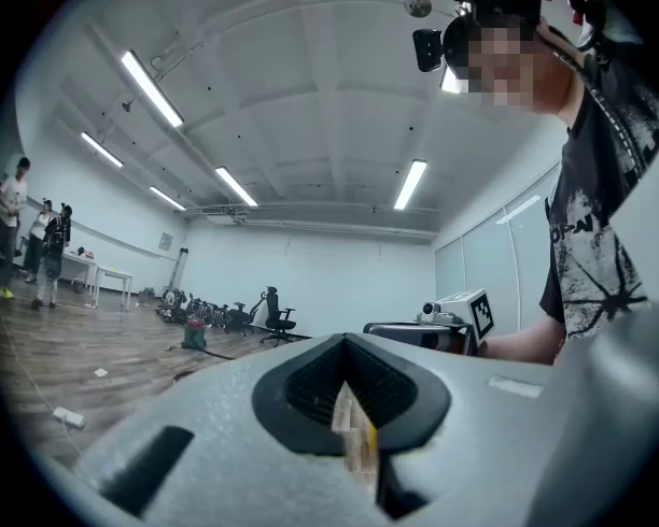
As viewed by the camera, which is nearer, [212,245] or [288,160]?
[288,160]

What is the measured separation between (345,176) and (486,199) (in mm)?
2864

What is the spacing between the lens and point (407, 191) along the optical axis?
2.327m

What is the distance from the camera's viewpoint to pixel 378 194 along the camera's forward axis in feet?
12.667

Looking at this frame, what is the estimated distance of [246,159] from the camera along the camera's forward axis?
3006mm

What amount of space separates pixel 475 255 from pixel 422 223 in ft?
6.340

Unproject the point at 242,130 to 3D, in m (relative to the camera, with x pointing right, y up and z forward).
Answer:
(-1.633, 2.407, 2.293)

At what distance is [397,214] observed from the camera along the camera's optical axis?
3.915m

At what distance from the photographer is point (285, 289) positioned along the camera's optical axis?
4.084 metres

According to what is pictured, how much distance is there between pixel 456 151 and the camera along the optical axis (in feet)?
6.827

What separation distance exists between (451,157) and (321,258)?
366.9 centimetres

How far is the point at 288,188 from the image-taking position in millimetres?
4098

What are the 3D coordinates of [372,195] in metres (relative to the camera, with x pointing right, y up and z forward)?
(1.095, 1.782, 3.947)

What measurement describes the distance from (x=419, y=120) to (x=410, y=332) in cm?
314.6

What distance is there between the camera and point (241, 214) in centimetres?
416.4

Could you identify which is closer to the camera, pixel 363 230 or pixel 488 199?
pixel 488 199

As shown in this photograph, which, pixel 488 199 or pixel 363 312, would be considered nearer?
pixel 488 199

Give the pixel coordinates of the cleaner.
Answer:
[193,333]
